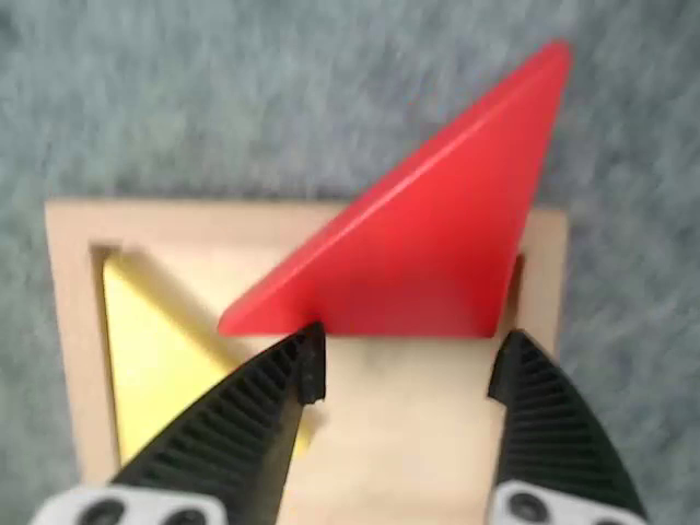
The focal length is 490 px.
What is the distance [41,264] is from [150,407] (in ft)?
0.154

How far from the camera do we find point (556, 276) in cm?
12.1

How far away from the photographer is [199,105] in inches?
4.70

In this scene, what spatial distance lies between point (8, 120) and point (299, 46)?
7.4 centimetres

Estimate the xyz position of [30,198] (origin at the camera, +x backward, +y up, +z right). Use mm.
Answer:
(-125, 16, -83)

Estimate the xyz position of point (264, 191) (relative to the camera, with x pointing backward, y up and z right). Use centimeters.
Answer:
(-12.4, 1.8, -2.4)

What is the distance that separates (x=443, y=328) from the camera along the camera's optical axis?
0.124 meters

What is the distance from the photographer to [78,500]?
0.070 metres

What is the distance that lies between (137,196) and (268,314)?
0.146 ft

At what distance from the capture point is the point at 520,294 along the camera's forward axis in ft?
0.405

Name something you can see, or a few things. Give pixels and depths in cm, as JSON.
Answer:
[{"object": "red triangle", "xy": [427, 252], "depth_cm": 11.4}]

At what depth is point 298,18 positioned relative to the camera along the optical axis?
0.378 ft

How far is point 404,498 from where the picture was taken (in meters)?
0.144

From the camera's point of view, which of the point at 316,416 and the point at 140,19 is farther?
the point at 316,416

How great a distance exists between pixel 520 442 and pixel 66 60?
0.427 feet

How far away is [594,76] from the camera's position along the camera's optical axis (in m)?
0.118

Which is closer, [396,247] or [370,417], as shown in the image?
[396,247]
